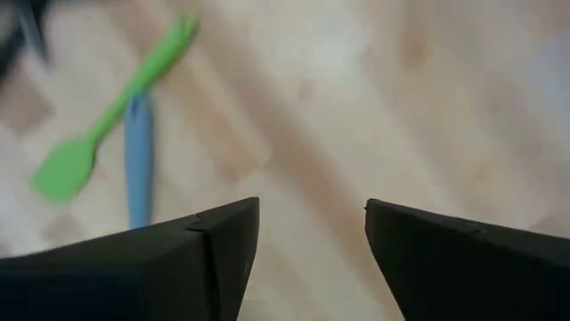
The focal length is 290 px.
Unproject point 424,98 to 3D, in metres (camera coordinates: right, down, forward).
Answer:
(0.119, -0.056, 0.250)

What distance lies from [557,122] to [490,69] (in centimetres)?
7.4

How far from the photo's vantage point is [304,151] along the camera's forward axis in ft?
0.848

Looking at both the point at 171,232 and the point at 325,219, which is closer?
the point at 171,232

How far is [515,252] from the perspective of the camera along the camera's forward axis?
5.1 centimetres

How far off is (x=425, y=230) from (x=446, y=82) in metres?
0.218

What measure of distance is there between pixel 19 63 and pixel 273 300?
31.6 centimetres

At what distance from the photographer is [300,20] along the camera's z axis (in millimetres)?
246

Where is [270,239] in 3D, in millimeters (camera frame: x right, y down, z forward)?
(-15, 70, 269)

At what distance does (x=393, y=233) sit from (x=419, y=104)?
0.635ft

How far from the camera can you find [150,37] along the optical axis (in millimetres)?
252

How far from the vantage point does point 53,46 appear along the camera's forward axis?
0.255m

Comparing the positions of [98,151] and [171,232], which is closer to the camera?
[171,232]

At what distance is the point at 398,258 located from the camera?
0.290ft

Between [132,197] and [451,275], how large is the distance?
26.6 cm

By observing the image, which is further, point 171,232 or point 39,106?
point 39,106

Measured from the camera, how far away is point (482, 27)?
0.792 ft

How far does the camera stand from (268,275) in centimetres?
27.3

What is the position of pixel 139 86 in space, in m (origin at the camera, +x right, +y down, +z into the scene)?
(-0.128, -0.067, 0.252)

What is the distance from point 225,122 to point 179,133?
4.3 cm

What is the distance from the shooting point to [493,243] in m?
0.055
